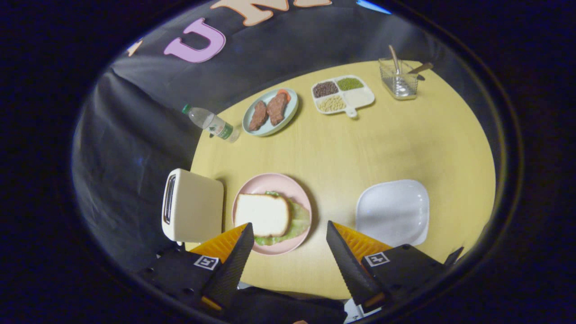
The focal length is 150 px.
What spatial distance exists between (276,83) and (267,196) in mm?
623

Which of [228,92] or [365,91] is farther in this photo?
[228,92]

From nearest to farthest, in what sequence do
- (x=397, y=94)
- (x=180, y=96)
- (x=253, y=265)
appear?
(x=397, y=94) < (x=253, y=265) < (x=180, y=96)

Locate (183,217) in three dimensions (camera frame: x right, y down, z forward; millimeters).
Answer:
(-269, 139, 272)

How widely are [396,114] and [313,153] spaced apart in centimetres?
23.9

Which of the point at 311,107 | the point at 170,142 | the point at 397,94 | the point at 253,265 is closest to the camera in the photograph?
the point at 397,94

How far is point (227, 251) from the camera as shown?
8.3 centimetres

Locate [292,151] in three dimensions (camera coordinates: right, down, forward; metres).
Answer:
(0.001, -0.048, 0.369)

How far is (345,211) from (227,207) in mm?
338

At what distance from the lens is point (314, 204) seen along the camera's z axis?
296 millimetres

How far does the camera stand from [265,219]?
292 mm

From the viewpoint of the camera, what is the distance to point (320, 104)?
1.184 ft

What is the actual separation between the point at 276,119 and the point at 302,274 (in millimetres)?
468

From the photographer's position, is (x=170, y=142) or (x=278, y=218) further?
(x=170, y=142)

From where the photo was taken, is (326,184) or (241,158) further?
(241,158)

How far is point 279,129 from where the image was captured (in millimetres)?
418

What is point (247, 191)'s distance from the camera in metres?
0.36

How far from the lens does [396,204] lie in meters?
0.21

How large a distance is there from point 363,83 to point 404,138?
0.22 metres

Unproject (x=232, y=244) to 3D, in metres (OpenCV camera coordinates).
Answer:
(-0.047, 0.070, 0.096)

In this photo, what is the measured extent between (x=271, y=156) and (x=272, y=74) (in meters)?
0.49

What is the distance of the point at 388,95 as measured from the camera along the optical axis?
0.954 feet

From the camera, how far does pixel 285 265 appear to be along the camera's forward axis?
26.8cm
